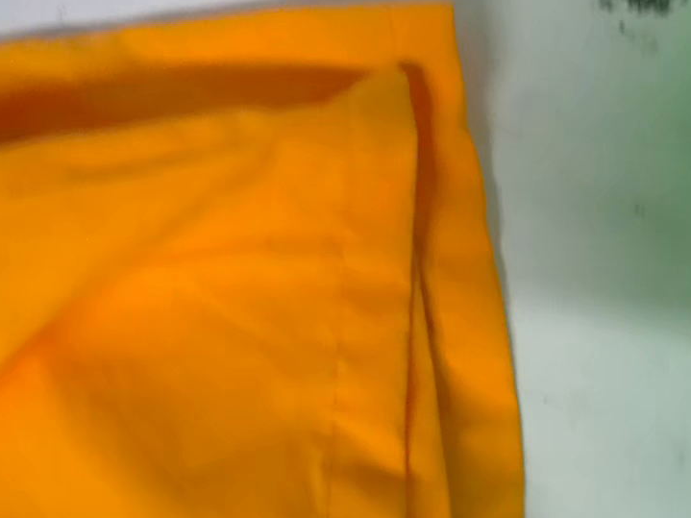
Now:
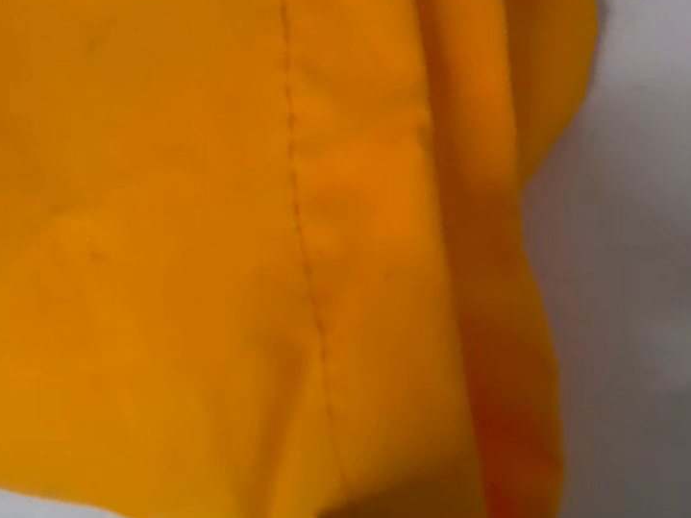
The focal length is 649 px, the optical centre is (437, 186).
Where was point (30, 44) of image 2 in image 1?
out of view
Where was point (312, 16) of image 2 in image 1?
out of view
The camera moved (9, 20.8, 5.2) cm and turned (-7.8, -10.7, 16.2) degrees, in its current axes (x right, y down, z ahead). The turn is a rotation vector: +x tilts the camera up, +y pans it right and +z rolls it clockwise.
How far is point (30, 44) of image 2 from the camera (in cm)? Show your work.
Match in image 1: out of view, so can't triangulate
Estimated depth ≈ 12.4 cm
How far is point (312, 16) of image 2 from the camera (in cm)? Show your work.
Match in image 1: out of view, so can't triangulate
Estimated depth ≈ 10.5 cm
